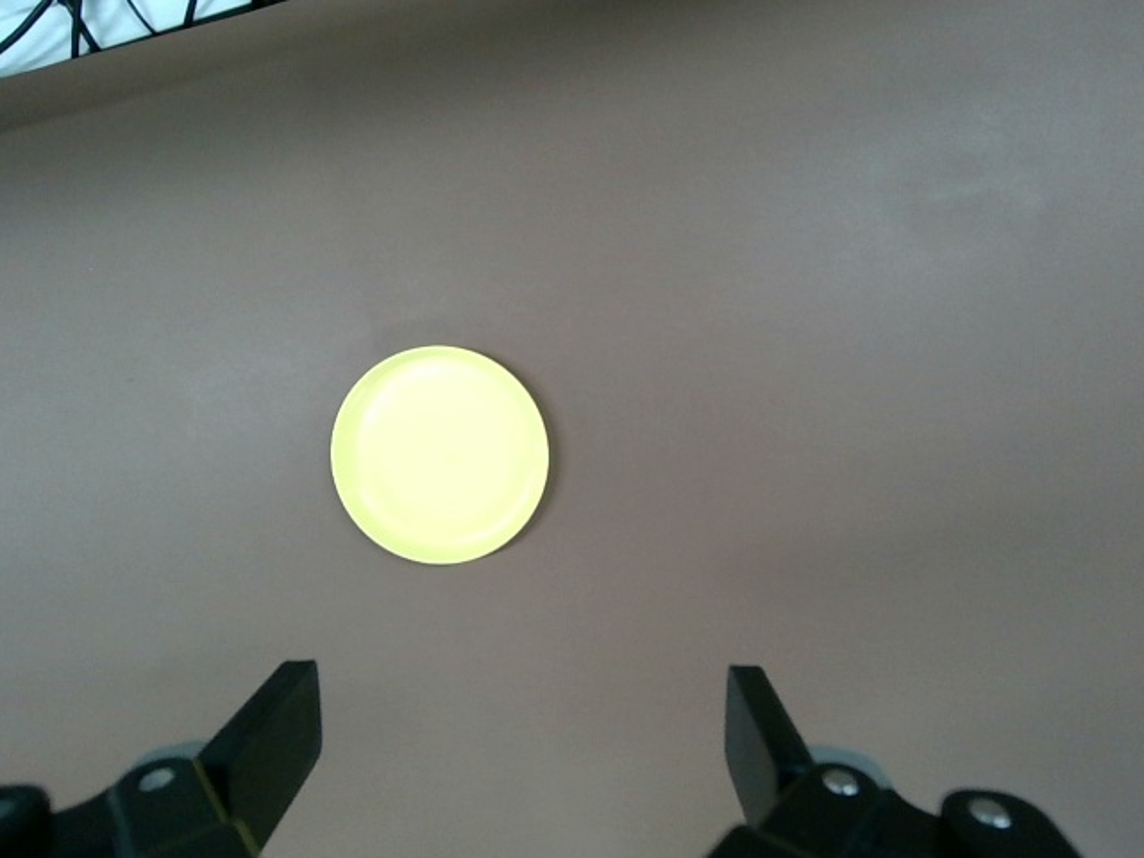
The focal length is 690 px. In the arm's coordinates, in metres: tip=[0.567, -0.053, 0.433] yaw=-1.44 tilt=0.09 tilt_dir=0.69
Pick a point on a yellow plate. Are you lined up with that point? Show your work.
Yellow plate: pixel (438, 447)
Going straight down, the gripper lands at: (583, 481)
Offset right in the picture ~ -0.122 m
Offset up in the picture ~ 0.031 m
Picture right, in the arm's axes = (cos(yaw), sin(yaw)) = (cos(-1.44), sin(-1.44)) = (0.130, -0.991)
Picture up, in the arm's axes = (-sin(yaw), cos(yaw)) = (0.991, 0.130)
Move = offset right * picture right + offset up * picture up = -0.122 * (0.130, -0.991) + 0.031 * (0.991, 0.130) = (0.015, 0.125) m
Goal = tip + move = (0.567, -0.053) + (0.015, 0.125) = (0.582, 0.072) m
Distance to move = sqrt(0.015**2 + 0.125**2) = 0.126 m
Lined up (within 0.02 m)? 0.126 >= 0.02, so no
